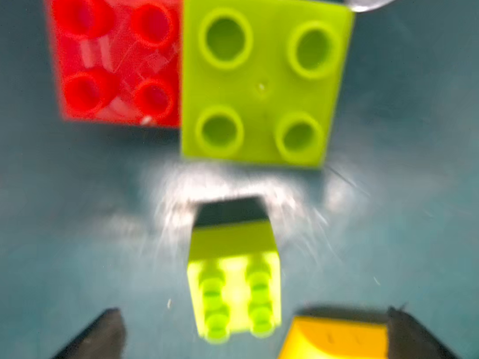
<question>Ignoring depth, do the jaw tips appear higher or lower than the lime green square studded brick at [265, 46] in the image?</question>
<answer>In the image, the jaw tips appear lower than the lime green square studded brick at [265, 46].</answer>
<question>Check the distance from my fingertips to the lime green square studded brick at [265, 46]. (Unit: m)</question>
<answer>The lime green square studded brick at [265, 46] is 0.081 m away.</answer>
